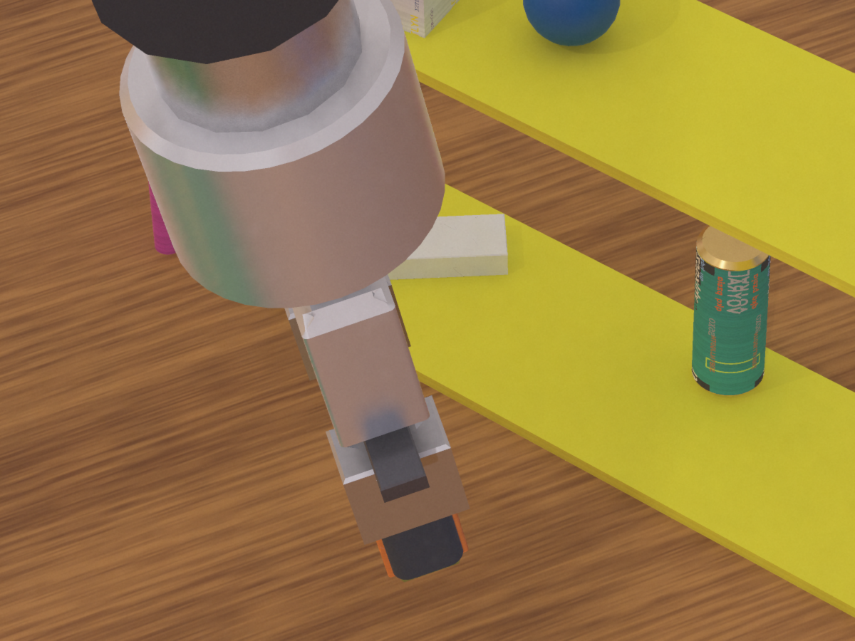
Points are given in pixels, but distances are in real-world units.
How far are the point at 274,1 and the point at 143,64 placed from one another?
78 mm

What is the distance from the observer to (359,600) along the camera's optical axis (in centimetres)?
258.0

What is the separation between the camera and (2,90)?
2.98 meters

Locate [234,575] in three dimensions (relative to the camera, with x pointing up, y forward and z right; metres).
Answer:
(-0.179, 2.600, -0.136)

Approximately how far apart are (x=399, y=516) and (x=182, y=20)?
0.19m

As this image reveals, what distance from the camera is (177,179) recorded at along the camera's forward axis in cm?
92.6

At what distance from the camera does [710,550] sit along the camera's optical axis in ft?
8.55

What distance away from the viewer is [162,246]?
9.304ft

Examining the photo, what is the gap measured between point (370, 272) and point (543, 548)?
167.5 cm

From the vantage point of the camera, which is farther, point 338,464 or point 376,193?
point 338,464

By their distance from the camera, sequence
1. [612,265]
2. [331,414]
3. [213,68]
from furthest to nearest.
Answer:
[612,265] > [331,414] > [213,68]

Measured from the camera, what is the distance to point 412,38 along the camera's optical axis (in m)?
2.55

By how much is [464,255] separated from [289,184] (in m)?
1.87

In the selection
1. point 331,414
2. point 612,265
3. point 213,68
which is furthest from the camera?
point 612,265

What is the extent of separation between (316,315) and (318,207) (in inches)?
1.52

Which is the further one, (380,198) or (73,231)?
(73,231)

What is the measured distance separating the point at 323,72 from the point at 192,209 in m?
0.05

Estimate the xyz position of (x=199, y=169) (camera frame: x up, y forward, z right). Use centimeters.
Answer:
(3.7, 91.7, -5.6)

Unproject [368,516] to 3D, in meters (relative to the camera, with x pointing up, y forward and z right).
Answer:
(-0.053, 1.004, -0.016)

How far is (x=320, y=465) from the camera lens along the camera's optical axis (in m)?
2.67

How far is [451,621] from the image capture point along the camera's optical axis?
8.414 feet

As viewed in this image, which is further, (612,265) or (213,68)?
(612,265)

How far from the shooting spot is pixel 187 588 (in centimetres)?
259.2
